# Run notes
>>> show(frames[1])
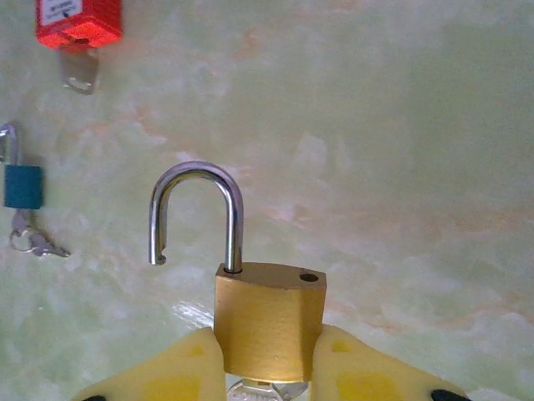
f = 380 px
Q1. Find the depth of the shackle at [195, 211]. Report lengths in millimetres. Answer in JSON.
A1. {"result_mm": 178}

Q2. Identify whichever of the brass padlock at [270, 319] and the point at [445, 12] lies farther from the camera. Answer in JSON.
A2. {"result": "point at [445, 12]"}

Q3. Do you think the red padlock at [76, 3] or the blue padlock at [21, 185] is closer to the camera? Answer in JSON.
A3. {"result": "red padlock"}

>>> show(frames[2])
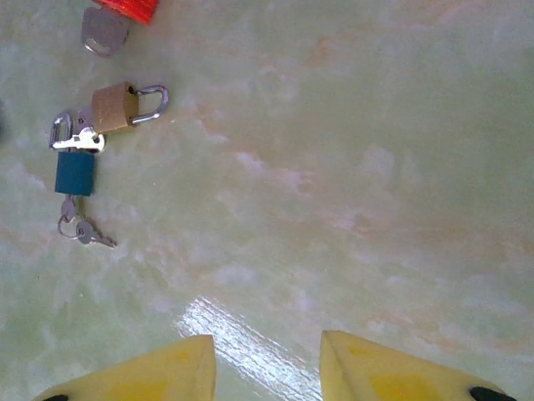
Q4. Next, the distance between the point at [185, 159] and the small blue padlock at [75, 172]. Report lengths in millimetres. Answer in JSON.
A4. {"result_mm": 69}

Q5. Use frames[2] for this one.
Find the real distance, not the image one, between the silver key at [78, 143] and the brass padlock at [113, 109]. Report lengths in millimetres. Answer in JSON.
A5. {"result_mm": 37}

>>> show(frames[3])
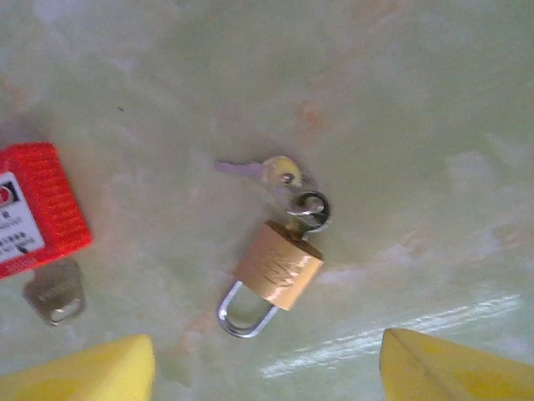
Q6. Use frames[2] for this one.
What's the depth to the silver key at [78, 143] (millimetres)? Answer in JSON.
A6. {"result_mm": 220}

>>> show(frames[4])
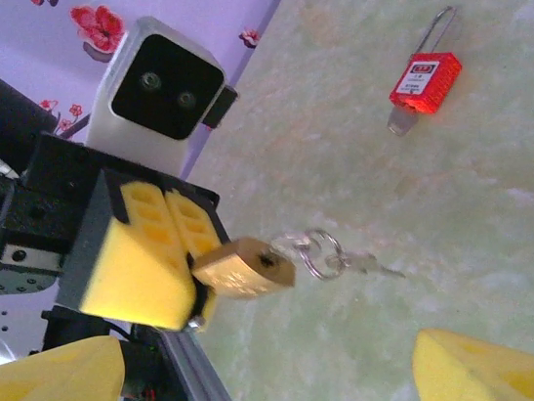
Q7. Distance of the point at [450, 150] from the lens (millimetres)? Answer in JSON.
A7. {"result_mm": 285}

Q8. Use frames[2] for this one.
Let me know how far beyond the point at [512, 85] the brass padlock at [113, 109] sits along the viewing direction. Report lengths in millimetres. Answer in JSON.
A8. {"result_mm": 63}

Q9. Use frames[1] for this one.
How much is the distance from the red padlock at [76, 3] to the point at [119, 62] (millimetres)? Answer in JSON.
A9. {"result_mm": 31}

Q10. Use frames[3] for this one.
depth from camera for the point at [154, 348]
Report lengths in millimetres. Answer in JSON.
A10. {"result_mm": 165}

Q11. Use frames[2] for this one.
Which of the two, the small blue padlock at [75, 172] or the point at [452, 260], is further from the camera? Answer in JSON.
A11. {"result": "small blue padlock at [75, 172]"}

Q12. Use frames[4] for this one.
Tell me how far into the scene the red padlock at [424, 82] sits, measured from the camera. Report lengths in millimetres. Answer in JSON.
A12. {"result_mm": 305}

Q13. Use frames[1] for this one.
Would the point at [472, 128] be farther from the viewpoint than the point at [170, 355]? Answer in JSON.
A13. {"result": true}

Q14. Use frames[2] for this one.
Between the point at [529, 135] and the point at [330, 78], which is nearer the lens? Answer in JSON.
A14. {"result": "point at [529, 135]"}

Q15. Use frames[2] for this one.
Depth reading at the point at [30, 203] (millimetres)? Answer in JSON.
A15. {"result_mm": 244}

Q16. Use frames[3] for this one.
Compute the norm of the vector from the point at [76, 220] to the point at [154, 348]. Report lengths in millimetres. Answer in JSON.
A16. {"result_mm": 64}

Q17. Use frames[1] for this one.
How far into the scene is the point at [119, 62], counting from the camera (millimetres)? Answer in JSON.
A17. {"result_mm": 194}

